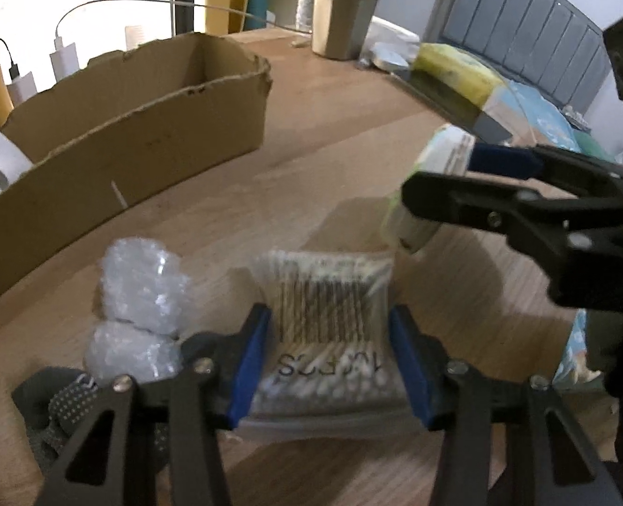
As for the surface at (265,132) and the surface at (382,70), the farther away is the surface at (382,70).
As for the surface at (162,395) and the surface at (436,21), the farther away is the surface at (436,21).
As for the surface at (134,301) and the surface at (426,27), the farther away is the surface at (426,27).
